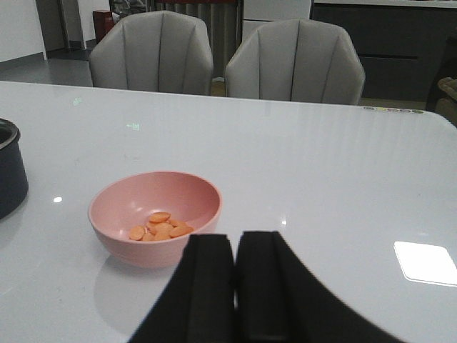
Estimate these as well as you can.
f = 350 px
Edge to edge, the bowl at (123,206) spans 12.3 cm.
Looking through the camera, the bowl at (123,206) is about 39.8 cm away.
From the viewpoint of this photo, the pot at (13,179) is 42.4 cm away.
